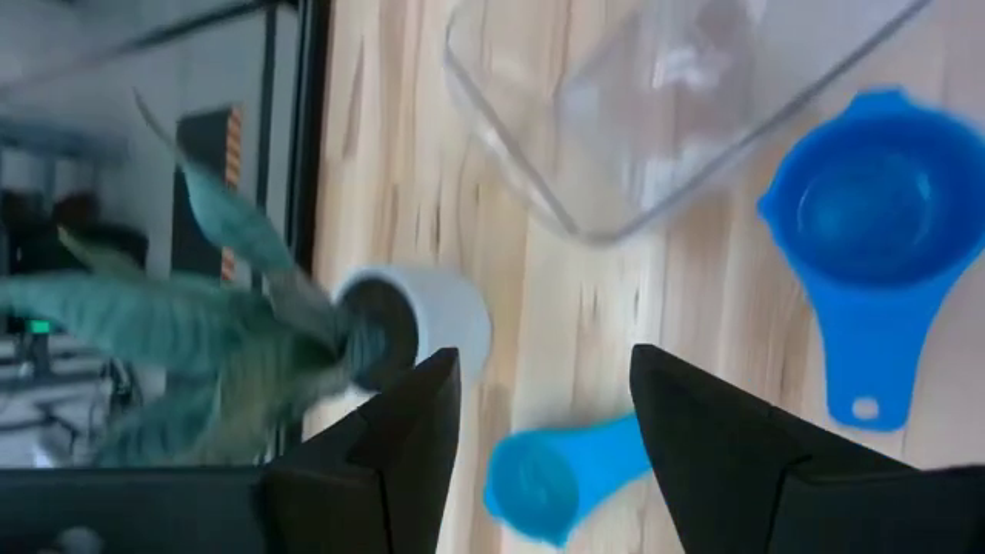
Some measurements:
Q: to point at the light blue cup at pixel column 559, row 470 how must the gripper move in left right and up down
Give it in mm. Just the number. Count right and up as positive.
A: (29, -165)
Q: What is the forward (approach-axis) distance from the jaw tips to the light blue cup at pixel column 559, row 470 in mm? Just the number.
A: 161
